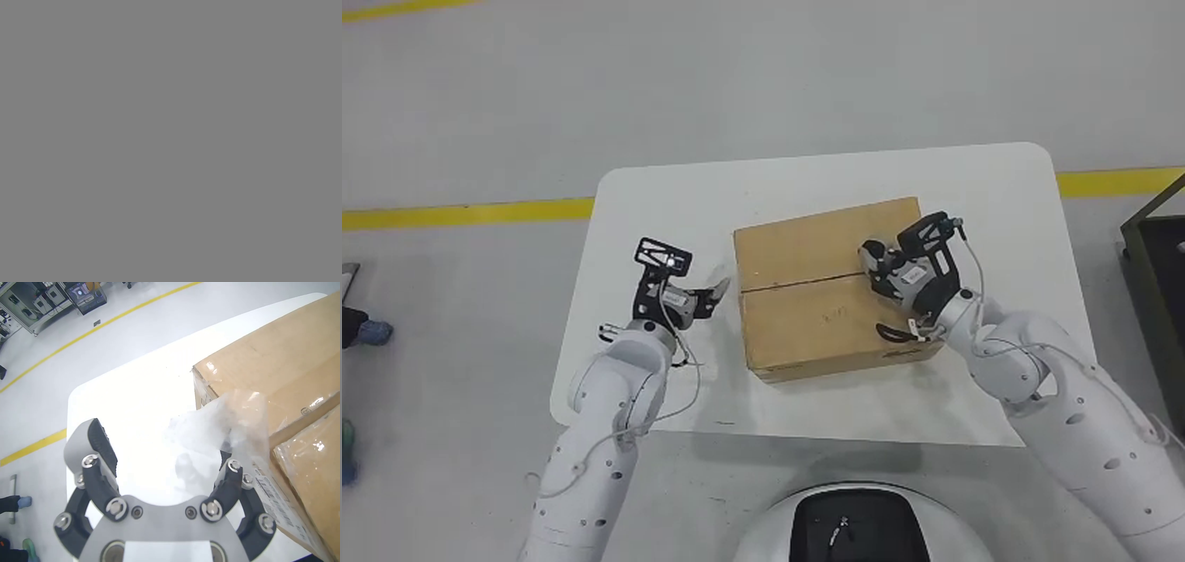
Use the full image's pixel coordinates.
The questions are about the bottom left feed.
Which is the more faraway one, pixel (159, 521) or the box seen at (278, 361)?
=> The box seen at (278, 361).
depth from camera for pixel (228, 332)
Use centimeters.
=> Approx. 36.7 centimeters.
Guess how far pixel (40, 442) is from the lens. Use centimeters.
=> Approx. 127.2 centimeters.
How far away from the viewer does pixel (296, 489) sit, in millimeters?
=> Approx. 91 millimeters.
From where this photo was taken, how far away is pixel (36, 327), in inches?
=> Approx. 84.0 inches.
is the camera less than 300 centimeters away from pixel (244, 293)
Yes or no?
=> Yes.
